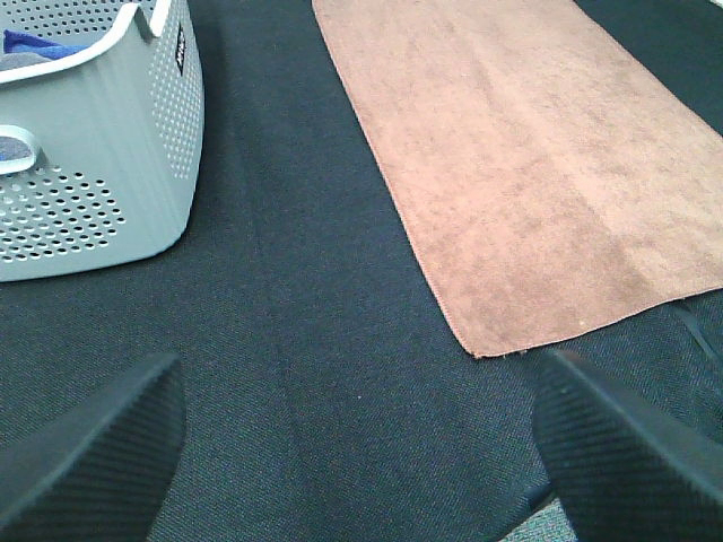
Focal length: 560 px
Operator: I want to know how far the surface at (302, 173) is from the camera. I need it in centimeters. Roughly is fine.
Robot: 53 cm
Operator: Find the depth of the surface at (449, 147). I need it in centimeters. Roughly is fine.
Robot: 55 cm
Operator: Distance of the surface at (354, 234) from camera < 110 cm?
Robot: yes
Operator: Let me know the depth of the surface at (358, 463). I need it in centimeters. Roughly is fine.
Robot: 35 cm
